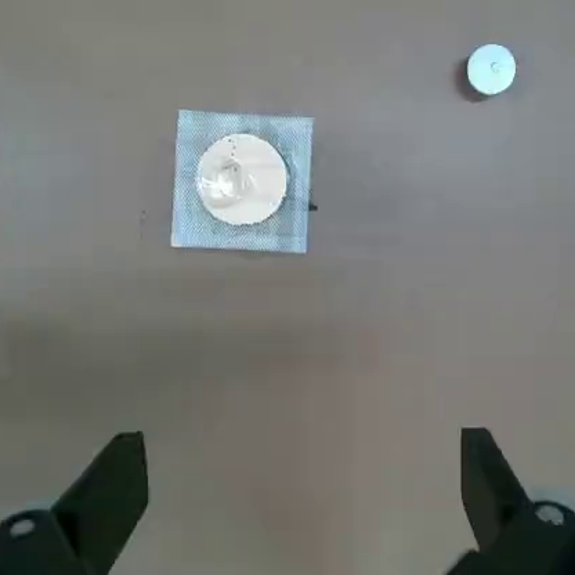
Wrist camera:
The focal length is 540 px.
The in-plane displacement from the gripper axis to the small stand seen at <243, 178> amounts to 8 cm to the left and 8 cm up.
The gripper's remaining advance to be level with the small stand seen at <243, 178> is 35 cm.
